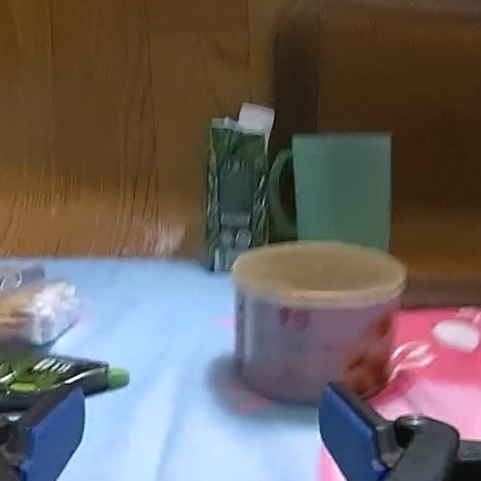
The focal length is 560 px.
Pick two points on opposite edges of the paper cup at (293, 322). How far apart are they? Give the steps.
True span ≈ 7.5 cm
Opposite edges: (236, 322), (394, 322)
Apparent span = 394 − 236 = 158 px
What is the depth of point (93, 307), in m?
0.372
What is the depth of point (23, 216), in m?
0.531
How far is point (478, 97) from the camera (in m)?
0.438
